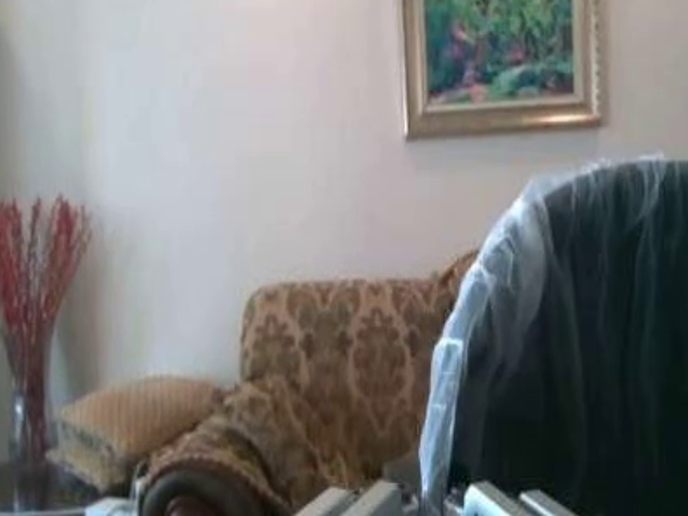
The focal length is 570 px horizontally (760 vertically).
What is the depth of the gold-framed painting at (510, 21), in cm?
225.7
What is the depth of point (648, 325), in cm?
25.1
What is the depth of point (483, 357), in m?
0.22
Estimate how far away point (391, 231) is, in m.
2.23
